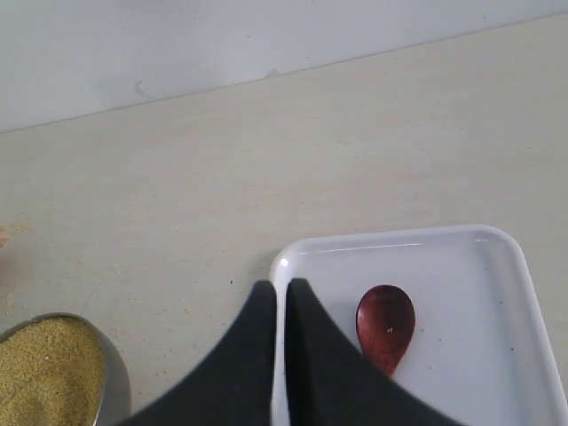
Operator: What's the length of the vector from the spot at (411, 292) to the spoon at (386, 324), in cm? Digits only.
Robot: 3.9
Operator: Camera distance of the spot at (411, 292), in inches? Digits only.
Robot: 13.3
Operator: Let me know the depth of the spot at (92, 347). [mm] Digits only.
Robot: 308
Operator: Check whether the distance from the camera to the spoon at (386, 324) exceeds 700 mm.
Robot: no
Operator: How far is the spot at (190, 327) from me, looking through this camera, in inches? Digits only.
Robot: 14.8
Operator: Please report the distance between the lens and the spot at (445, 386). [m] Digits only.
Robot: 0.285
